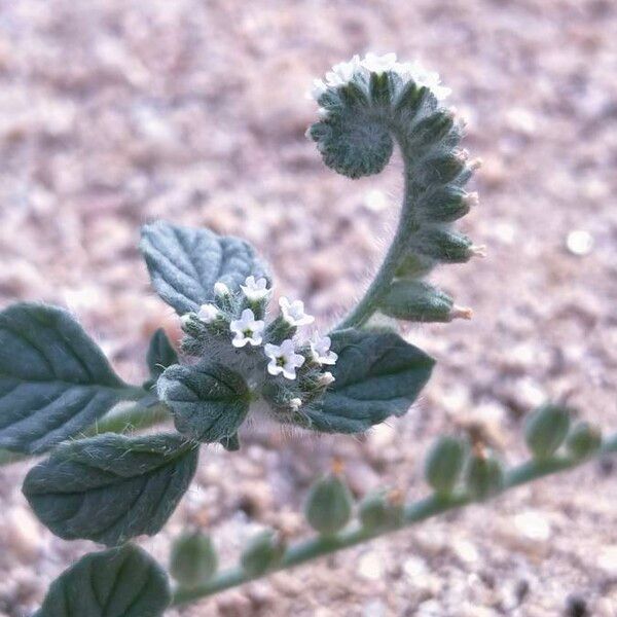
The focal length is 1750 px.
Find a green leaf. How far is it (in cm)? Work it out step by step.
Location: (111, 486)
Edge pixels: (31, 503), (195, 466)
Apparent span = sqrt((195 - 31)**2 + (503 - 466)**2) = 168 px
True span ~ 1.2 cm
Depth = focal length * true span / apparent span = 1750 * 1.2 / 168 = 12.5 cm
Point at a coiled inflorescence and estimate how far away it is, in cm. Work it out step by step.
Location: (430, 173)
Edge pixels: (370, 56), (438, 319)
Apparent span = sqrt((438 - 370)**2 + (319 - 56)**2) = 272 px
True span ~ 2.0 cm
Depth = focal length * true span / apparent span = 1750 * 2.0 / 272 = 12.9 cm
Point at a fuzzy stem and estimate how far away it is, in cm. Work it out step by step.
Location: (392, 254)
Edge pixels: (361, 326), (402, 135)
Apparent span = sqrt((402 - 361)**2 + (326 - 135)**2) = 195 px
True span ~ 1.5 cm
Depth = focal length * true span / apparent span = 1750 * 1.5 / 195 = 13.5 cm
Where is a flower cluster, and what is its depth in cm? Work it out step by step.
Location: (262, 343)
Edge pixels: (201, 306), (328, 385)
Apparent span = sqrt((328 - 201)**2 + (385 - 306)**2) = 150 px
True span ~ 1.1 cm
Depth = focal length * true span / apparent span = 1750 * 1.1 / 150 = 12.8 cm
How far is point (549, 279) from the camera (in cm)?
19.9
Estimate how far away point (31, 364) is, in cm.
13.4
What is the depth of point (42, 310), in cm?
13.5
